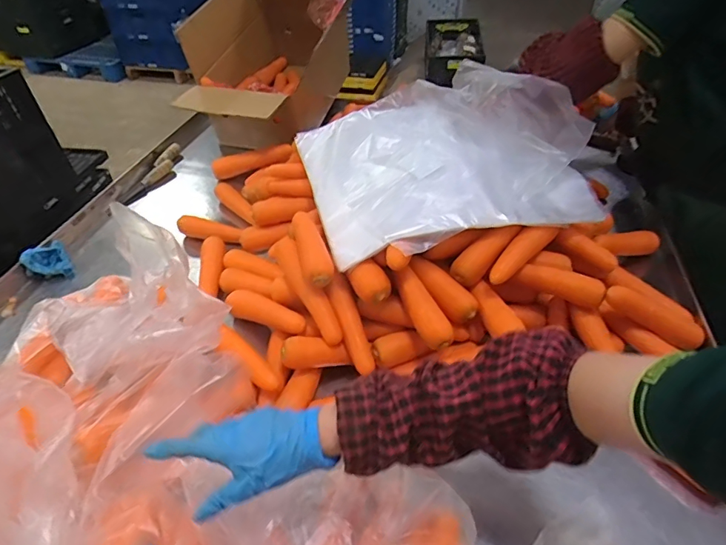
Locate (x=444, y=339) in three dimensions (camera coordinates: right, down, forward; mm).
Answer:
(107, 88, 617)

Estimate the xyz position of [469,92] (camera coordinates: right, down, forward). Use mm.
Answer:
(175, -296, 774)

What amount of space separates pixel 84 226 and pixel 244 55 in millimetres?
709

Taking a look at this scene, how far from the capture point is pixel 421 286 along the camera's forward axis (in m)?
0.661

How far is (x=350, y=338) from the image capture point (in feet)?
2.149

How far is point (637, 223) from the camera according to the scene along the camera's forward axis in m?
1.014

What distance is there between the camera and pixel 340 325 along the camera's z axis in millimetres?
660

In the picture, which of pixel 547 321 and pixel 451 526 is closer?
pixel 451 526

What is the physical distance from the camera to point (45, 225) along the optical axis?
5.493ft

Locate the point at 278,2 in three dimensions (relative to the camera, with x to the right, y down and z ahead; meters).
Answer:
(-0.229, -0.729, 1.270)

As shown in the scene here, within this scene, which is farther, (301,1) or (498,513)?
(301,1)

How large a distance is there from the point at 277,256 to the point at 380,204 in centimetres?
17.7

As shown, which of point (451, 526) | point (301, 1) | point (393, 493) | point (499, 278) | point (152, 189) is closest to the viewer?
point (451, 526)

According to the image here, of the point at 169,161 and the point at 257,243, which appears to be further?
the point at 169,161

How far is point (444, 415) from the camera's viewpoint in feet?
1.295

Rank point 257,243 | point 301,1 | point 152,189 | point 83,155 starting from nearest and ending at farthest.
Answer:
point 257,243 → point 152,189 → point 301,1 → point 83,155

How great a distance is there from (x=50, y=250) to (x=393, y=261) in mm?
649

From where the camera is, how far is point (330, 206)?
73.2 cm

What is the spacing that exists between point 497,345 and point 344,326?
0.915 feet

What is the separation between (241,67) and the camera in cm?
132.9

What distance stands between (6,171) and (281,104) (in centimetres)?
110.4

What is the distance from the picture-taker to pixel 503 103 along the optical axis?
2.347ft

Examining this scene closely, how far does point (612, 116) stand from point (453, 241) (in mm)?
624
